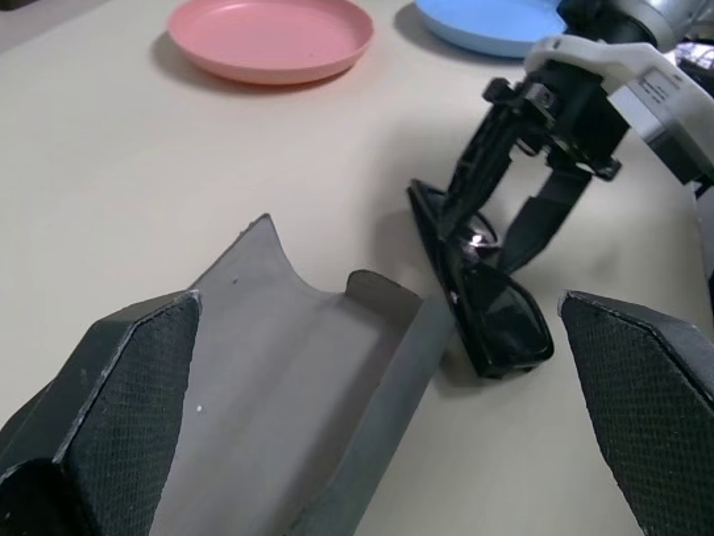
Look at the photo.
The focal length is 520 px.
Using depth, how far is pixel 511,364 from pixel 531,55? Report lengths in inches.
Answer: 6.0
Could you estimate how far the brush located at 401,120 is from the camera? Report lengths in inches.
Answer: brush not found
